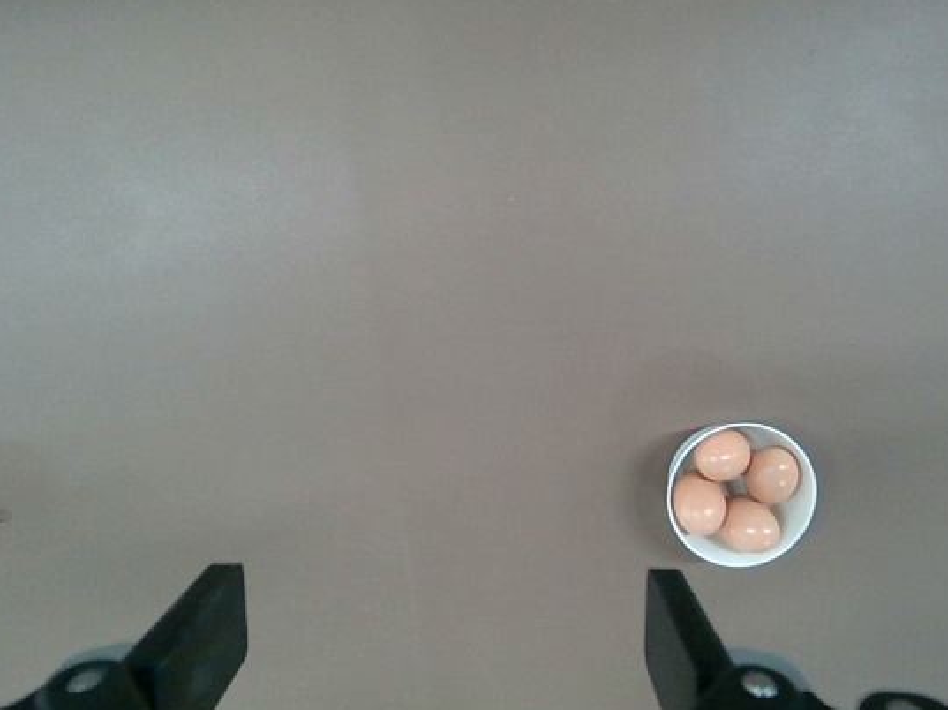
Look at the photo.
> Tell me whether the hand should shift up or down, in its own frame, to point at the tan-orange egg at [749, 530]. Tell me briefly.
It's down in the gripper's frame.
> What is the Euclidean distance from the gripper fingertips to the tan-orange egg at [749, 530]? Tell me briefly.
Around 42.7 centimeters, I'd say.
